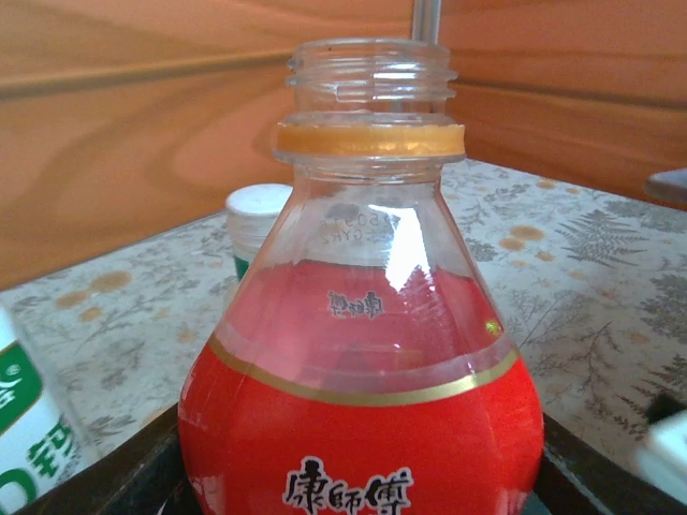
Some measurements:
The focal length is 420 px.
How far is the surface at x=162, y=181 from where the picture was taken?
557 mm
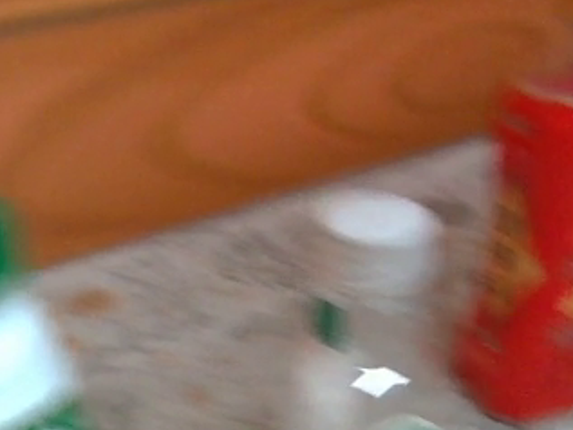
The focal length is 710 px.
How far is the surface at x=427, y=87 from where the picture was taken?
779 mm
